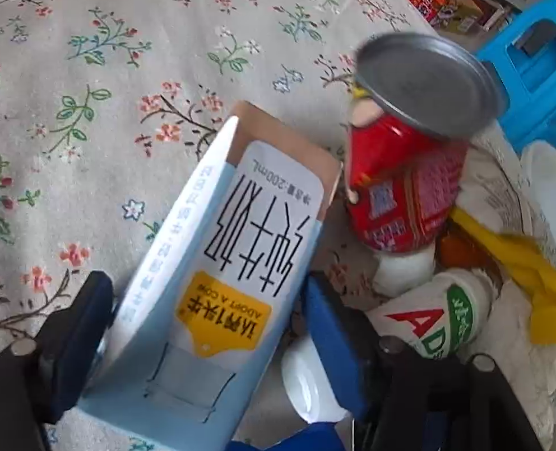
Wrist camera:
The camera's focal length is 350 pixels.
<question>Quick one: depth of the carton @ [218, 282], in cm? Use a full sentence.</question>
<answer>Seen from the camera, the carton @ [218, 282] lies at a depth of 10.2cm.</answer>
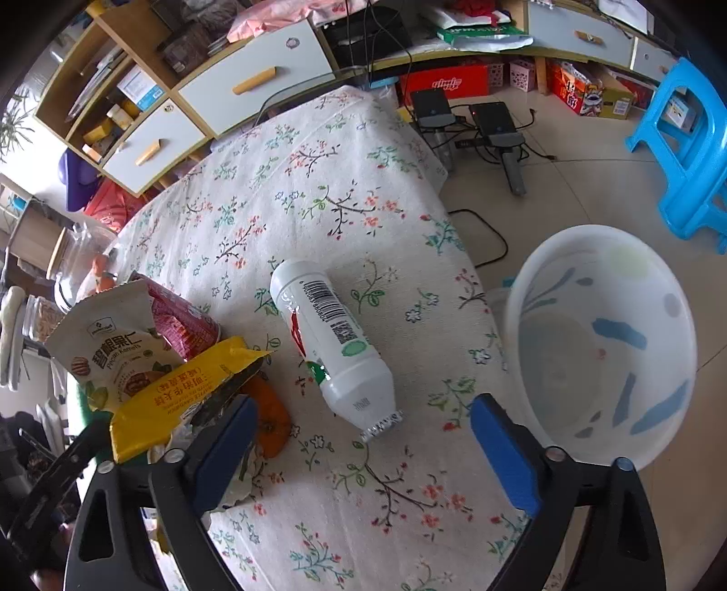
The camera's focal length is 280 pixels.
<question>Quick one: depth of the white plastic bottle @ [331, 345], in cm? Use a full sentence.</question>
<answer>Seen from the camera, the white plastic bottle @ [331, 345] lies at a depth of 13.9cm.</answer>
